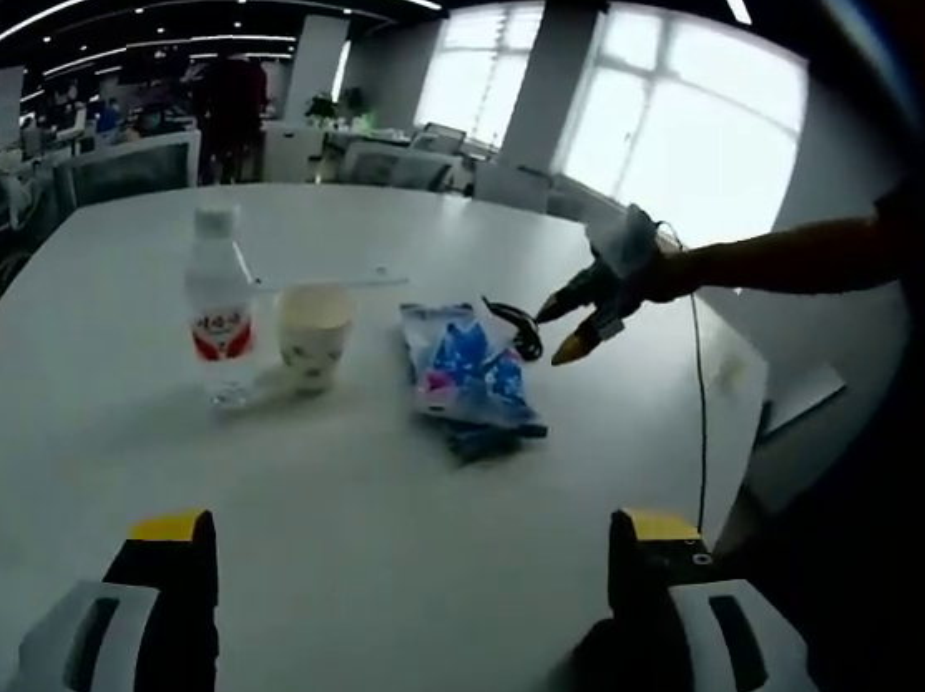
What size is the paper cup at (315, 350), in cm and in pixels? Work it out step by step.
Actual size ≈ 10.1 cm
Edges: (315, 286), (315, 390)
Apparent size = 390 - 286 = 104 px
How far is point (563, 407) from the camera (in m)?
0.385
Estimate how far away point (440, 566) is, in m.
0.228
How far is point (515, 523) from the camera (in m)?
0.266
